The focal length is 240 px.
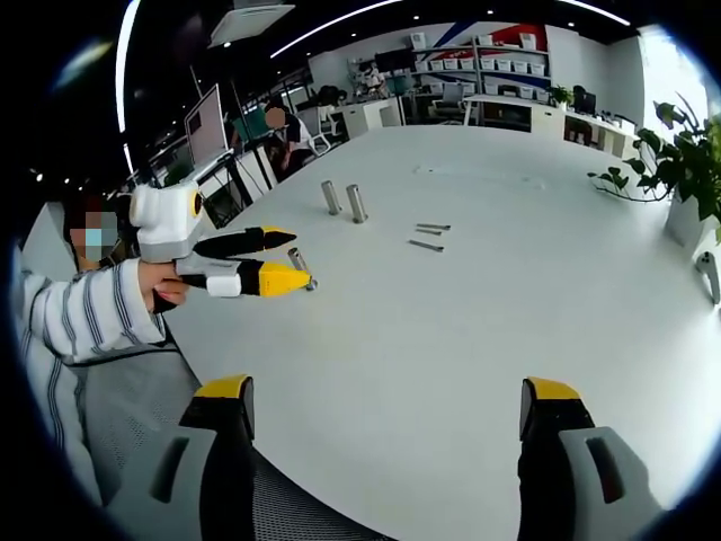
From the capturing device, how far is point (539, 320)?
8.08 inches

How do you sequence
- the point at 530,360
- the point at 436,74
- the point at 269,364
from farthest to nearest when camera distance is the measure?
the point at 436,74, the point at 269,364, the point at 530,360

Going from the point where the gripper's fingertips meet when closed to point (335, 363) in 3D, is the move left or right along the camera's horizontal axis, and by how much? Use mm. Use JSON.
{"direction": "left", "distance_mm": 45}

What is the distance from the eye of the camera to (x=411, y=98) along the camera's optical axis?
4120 mm

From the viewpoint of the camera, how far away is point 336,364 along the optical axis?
0.226m

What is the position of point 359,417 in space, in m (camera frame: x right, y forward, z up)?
(-0.014, 0.183, -0.124)

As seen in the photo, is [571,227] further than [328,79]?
No

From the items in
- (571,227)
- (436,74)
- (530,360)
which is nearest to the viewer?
(530,360)

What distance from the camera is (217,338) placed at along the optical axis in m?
0.281

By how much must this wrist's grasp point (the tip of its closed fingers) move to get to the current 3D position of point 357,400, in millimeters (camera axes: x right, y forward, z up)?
(-20, 70, -51)

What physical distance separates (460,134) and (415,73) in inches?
210.21

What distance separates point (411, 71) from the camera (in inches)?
157.33

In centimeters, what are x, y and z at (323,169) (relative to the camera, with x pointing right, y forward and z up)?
(-16.2, 68.5, 33.3)

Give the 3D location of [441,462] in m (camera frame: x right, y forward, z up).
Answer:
(0.052, 0.141, -0.147)

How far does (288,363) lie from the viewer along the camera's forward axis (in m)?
0.237

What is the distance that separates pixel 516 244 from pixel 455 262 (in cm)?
9.9

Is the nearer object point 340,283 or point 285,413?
point 285,413

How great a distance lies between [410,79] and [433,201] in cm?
589.8

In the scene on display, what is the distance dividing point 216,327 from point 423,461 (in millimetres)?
325

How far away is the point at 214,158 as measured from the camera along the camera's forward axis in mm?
568

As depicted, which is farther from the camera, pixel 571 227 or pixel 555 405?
pixel 571 227

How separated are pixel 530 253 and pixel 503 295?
0.297 ft

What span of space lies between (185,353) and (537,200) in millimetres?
662

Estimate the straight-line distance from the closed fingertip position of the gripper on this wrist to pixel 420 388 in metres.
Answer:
0.084

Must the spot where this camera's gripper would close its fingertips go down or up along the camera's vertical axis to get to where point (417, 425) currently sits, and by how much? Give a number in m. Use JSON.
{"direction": "down", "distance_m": 0.062}

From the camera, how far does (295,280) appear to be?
187 mm

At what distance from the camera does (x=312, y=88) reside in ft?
14.235
